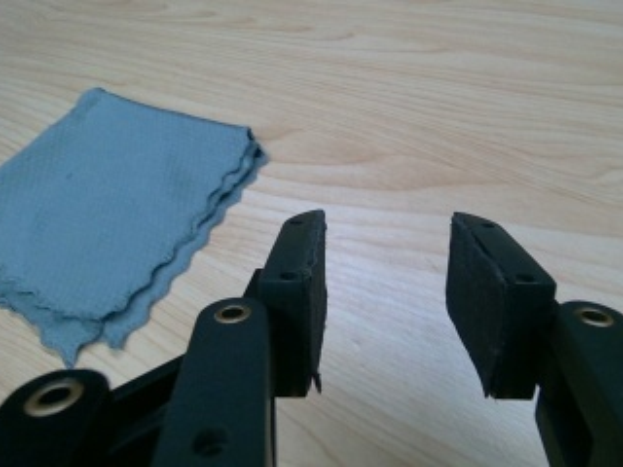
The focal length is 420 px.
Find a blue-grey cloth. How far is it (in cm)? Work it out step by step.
Location: (74, 234)
Edge pixels: (14, 308), (163, 111)
Size in pixels = sqrt((163 - 14)**2 + (308 - 111)**2) = 247 px
True size ~ 12.1 cm
Depth = focal length * true size / size in pixels = 420 * 12.1 / 247 = 20.6 cm
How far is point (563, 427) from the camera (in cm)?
6.5
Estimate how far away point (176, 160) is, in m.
0.217
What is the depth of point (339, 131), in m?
0.223
